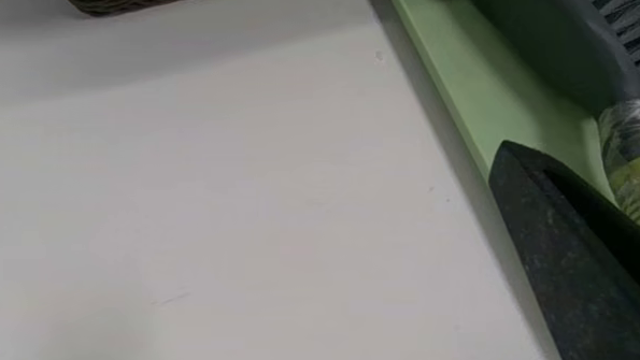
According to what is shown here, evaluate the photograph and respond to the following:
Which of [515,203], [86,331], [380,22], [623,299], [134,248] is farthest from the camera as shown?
[380,22]

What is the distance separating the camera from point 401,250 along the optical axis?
0.32 metres

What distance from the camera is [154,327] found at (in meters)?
0.28

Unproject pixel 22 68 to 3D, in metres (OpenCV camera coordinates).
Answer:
(-0.157, -0.060, 0.346)

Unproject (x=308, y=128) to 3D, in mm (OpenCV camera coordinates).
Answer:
(-7, -25, 346)

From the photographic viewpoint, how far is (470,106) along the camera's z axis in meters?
0.36

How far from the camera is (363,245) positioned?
31.8 centimetres

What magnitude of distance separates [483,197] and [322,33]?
11.9 centimetres

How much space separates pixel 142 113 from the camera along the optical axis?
34.0 cm

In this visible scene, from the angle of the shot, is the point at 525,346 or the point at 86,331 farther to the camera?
the point at 525,346

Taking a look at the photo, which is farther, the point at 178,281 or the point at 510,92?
the point at 510,92

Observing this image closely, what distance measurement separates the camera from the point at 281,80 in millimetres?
360

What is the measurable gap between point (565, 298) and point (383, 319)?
0.651 feet

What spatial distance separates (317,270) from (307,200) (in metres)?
0.04

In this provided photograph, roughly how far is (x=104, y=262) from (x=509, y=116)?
206mm

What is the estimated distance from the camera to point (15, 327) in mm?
277

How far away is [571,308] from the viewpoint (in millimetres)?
106

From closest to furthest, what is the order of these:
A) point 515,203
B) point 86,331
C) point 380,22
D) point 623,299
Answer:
point 623,299, point 515,203, point 86,331, point 380,22

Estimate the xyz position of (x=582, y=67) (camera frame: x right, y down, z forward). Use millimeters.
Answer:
(113, -50, 340)

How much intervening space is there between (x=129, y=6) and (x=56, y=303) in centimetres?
17.1

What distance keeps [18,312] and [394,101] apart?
20.7 centimetres

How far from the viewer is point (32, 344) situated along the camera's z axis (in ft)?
0.90

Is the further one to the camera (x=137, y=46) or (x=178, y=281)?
(x=137, y=46)
